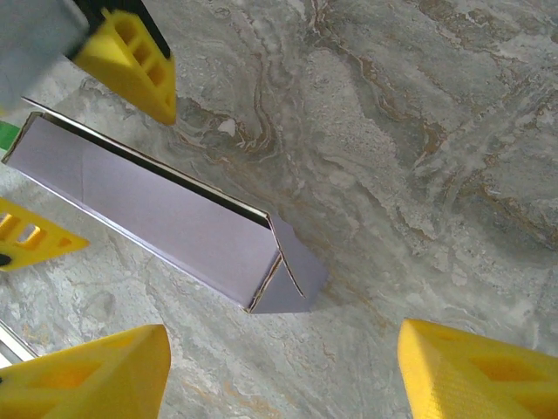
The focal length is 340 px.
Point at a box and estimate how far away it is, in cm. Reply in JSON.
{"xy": [239, 249], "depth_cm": 16.3}
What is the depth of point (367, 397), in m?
0.256
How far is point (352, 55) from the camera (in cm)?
34.7
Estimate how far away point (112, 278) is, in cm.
33.8
